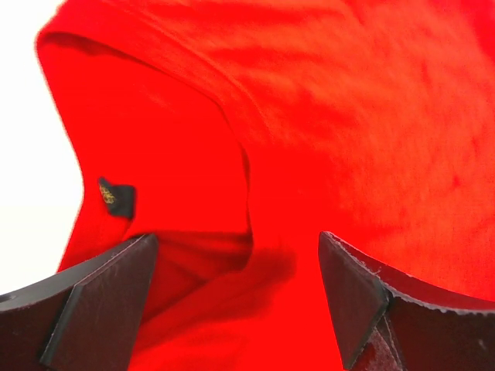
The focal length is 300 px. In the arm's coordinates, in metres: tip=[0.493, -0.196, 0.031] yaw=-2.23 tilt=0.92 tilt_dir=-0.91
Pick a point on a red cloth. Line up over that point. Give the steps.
Red cloth: pixel (265, 124)
Spot straight below the gripper: (235, 237)
Error right in the image ≈ 0.018 m
Error up in the image ≈ 0.058 m
Image right, in the arm's axes = (cos(yaw), sin(yaw)) = (cos(-2.23), sin(-2.23)) = (-0.612, -0.790)
Image up, in the arm's axes = (-sin(yaw), cos(yaw)) = (0.790, -0.612)
Move = error right × image right + error up × image up = 0.018 × (-0.612, -0.790) + 0.058 × (0.790, -0.612) = (0.035, -0.050) m
Target = tip + move = (0.493, -0.196) + (0.035, -0.050) = (0.528, -0.246) m
Length of the move = √(0.035² + (-0.050)²) = 0.061 m
Lined up before moving (within 0.02 m)? 0.061 ≥ 0.02, so no
